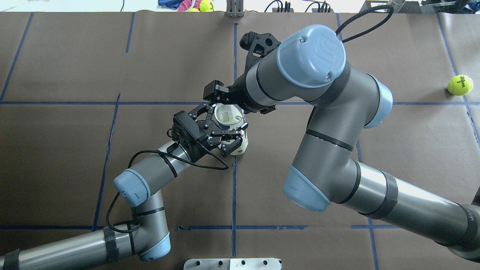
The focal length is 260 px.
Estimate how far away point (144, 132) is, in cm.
85.7
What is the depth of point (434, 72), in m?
0.943
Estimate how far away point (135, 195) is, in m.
0.521
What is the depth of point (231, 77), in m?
0.932
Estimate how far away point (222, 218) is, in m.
0.765
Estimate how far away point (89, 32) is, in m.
0.997
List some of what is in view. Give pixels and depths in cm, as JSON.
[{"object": "blue cloth", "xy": [175, 4], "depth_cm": 117.2}, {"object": "aluminium frame post", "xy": [234, 8], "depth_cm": 99.2}, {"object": "pink cloth", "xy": [185, 5], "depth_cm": 116.3}, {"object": "spare tennis ball on desk", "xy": [205, 5], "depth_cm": 111.4}]
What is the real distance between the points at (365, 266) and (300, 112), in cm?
49.0
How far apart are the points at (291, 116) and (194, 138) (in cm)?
44.9
